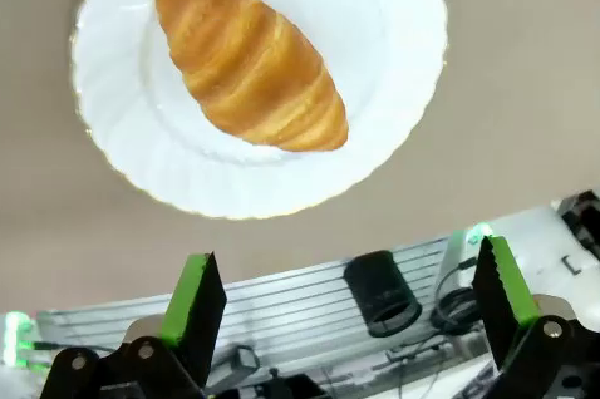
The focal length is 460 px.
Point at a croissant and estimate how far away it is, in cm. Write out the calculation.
Pixel: (257, 79)
Endpoints: (195, 98), (296, 29)
Size in pixels = √((296 − 195)² + (98 − 29)²) = 122 px
True size ≈ 6.3 cm
Depth = focal length × true size ÷ size in pixels = 460 × 6.3 ÷ 122 = 23.8 cm
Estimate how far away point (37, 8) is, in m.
0.205
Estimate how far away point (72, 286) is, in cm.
32.1
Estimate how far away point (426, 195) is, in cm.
38.2
